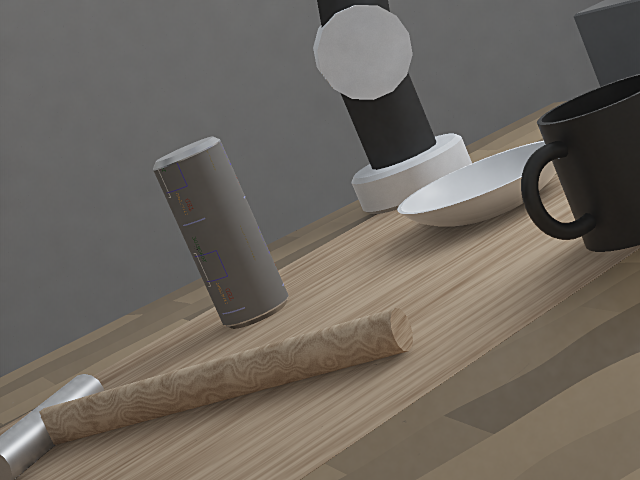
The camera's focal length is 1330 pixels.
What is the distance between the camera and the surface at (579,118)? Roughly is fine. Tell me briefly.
Close to 740 mm.
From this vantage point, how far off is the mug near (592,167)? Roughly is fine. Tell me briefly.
747 mm.
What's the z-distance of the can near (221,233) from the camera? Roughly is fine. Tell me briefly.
The depth is 945 mm.
